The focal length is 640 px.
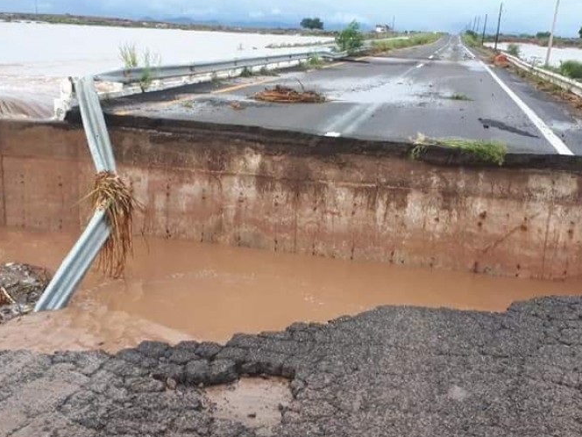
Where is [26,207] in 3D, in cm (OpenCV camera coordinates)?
(-349, -14, 829)

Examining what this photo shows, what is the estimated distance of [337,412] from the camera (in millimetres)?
3534

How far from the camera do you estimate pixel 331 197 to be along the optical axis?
735 cm

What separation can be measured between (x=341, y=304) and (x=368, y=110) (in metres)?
5.17

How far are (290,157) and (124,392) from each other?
168 inches

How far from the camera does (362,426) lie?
3405 millimetres

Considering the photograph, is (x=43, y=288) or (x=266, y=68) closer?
(x=43, y=288)

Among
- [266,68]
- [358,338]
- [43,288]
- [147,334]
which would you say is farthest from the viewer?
[266,68]

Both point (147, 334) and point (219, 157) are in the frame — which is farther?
point (219, 157)

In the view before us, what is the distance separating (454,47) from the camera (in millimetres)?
68625

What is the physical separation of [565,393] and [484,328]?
95cm

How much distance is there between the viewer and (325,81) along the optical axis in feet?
54.8

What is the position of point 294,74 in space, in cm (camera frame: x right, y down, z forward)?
(9, -419, 1842)

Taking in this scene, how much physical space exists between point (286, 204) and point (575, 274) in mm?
3239

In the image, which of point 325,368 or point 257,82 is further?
point 257,82

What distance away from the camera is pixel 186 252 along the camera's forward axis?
752cm

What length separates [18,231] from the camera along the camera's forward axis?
27.0 feet

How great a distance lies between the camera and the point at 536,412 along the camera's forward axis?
3.57 meters

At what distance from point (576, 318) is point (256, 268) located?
11.2ft

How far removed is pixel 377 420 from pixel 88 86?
6079mm

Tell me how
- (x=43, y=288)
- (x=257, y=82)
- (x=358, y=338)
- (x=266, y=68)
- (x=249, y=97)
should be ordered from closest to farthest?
(x=358, y=338), (x=43, y=288), (x=249, y=97), (x=257, y=82), (x=266, y=68)

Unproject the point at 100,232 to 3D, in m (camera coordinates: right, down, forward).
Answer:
(-1.85, 0.14, 6.11)

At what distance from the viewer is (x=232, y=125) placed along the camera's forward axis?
762cm
